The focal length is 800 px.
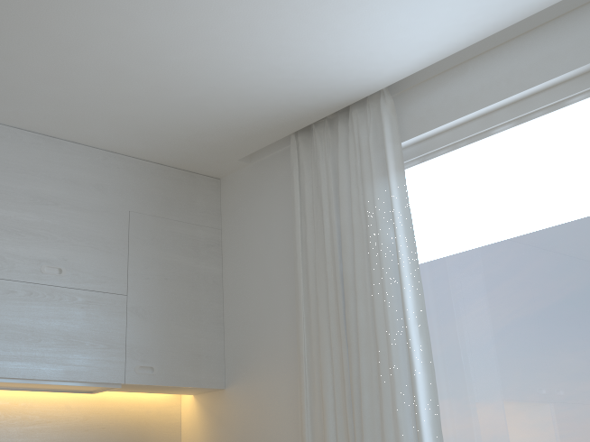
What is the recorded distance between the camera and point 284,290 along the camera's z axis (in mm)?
4009

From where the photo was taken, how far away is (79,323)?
3.74m

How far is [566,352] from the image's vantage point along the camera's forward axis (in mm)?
2991

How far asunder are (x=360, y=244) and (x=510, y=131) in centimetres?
81

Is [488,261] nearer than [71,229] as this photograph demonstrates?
Yes

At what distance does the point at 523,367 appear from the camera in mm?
3106

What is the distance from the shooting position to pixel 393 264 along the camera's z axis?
11.4 ft

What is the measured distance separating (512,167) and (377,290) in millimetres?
756

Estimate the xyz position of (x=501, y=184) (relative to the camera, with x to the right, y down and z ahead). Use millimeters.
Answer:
(834, -151, 3290)

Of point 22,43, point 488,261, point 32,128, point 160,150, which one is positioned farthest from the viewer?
point 160,150

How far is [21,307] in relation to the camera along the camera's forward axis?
3.55 m

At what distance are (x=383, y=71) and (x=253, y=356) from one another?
160 cm

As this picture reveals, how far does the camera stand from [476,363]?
3257 millimetres

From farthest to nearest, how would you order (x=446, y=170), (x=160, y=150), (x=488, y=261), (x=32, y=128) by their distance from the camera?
(x=160, y=150)
(x=32, y=128)
(x=446, y=170)
(x=488, y=261)

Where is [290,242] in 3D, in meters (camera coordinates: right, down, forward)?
(-0.02, 0.10, 4.03)

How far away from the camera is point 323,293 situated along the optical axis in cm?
371

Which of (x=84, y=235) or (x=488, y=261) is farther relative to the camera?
(x=84, y=235)

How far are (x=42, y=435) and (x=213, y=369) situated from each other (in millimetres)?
879

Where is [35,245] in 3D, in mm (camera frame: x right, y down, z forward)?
(-1198, 116, 3671)

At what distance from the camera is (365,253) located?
11.7 feet

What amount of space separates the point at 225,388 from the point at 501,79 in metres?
2.10

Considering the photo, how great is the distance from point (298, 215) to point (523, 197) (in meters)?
1.14
